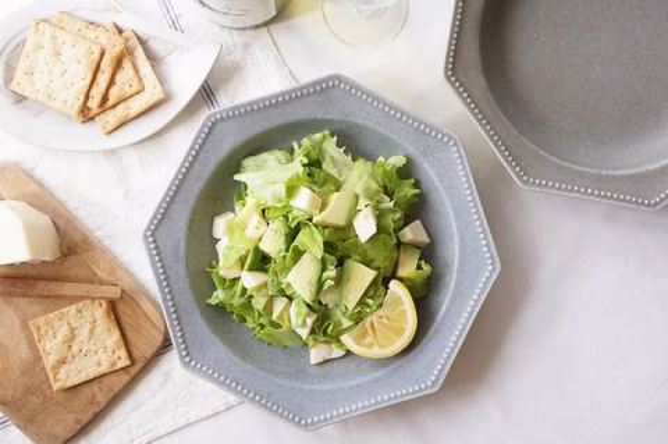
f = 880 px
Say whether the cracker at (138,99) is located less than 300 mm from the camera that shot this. no
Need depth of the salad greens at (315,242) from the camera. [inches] 21.2
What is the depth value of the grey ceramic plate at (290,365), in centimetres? 57.3
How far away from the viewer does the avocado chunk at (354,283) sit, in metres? 0.540
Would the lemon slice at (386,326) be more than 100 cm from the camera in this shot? no
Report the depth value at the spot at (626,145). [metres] 0.563
